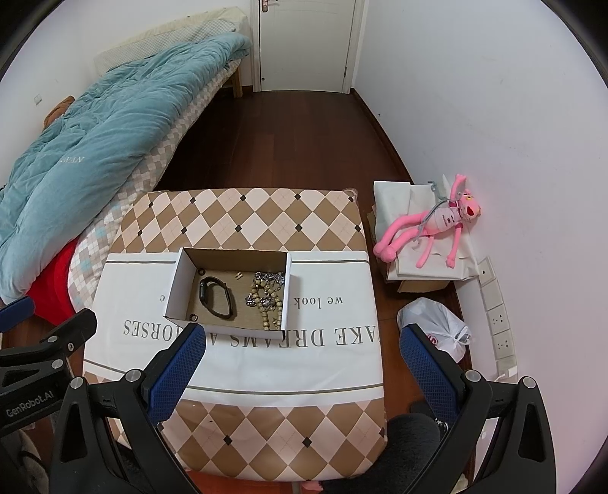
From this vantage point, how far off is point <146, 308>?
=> 36 cm.
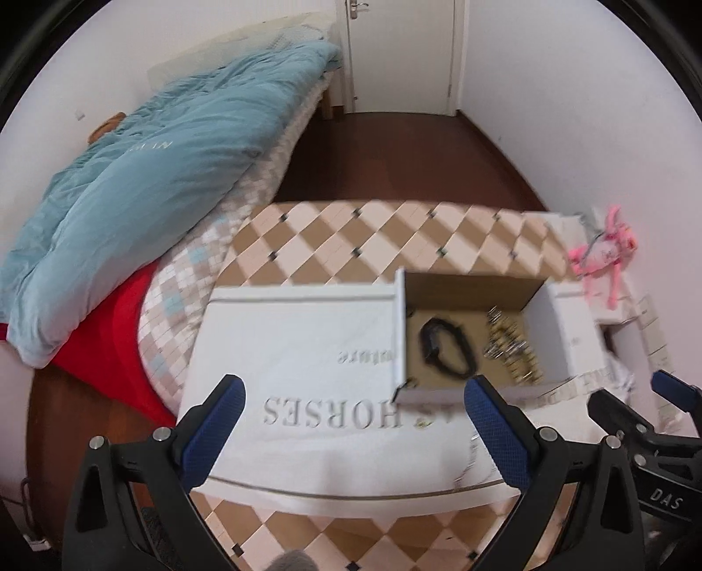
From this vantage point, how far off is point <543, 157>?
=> 91 cm.
